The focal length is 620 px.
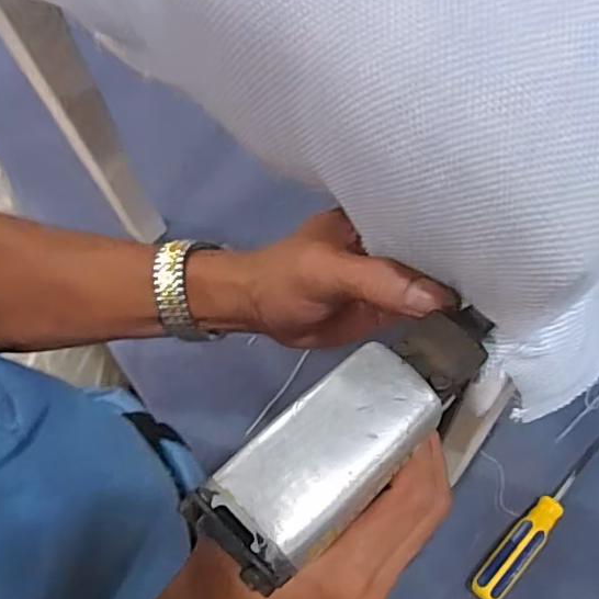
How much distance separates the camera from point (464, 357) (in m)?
0.240

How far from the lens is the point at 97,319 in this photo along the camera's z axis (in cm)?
35.4

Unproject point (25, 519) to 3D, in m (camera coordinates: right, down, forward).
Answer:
(-0.135, 0.112, 0.320)

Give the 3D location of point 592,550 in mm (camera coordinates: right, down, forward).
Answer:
(277, 236, 525)

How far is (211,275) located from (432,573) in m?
0.387

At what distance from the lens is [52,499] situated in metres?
0.339

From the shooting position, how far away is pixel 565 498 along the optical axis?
0.551 m

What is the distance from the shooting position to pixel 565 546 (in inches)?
21.10

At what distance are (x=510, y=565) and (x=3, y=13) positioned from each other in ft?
1.933

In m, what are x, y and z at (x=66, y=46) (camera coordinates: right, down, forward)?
(-0.169, -0.182, 0.541)

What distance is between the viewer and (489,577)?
0.513 metres

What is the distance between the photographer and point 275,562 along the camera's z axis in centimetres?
19.2

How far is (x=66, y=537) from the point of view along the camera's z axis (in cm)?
34.3

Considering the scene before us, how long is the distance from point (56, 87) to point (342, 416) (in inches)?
17.83

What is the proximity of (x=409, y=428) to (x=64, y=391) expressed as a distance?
249 millimetres

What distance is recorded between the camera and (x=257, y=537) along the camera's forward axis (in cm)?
19.4
